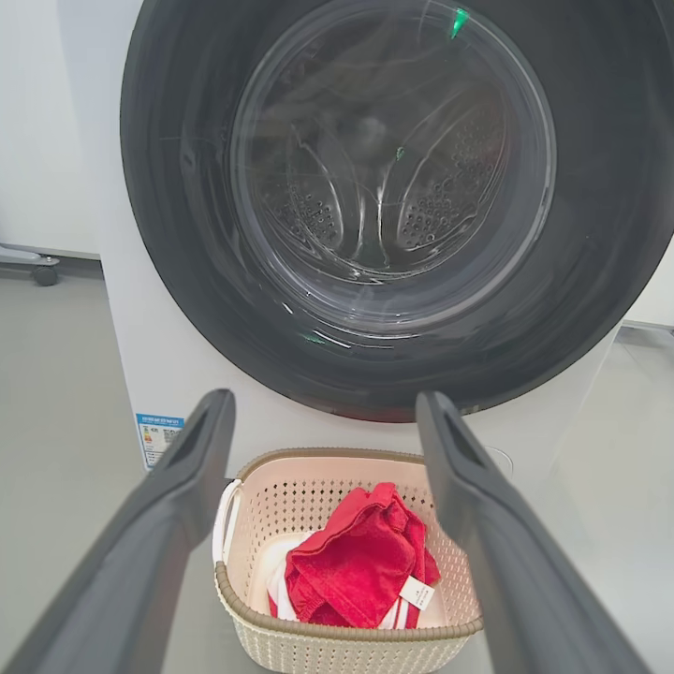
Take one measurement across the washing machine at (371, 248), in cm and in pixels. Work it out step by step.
Real size ≈ 52.3 cm
Opposite edges: (101, 248), (666, 248)
Apparent size = 666 - 101 = 565 px
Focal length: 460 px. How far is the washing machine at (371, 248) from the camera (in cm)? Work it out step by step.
Depth = focal length · real size / apparent size = 460 · 52.3 / 565 = 42.6 cm
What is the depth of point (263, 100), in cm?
41.3
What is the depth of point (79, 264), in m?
1.254
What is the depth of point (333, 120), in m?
0.428
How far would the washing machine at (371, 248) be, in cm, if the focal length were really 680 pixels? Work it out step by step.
Depth = focal length · real size / apparent size = 680 · 52.3 / 565 = 62.9 cm
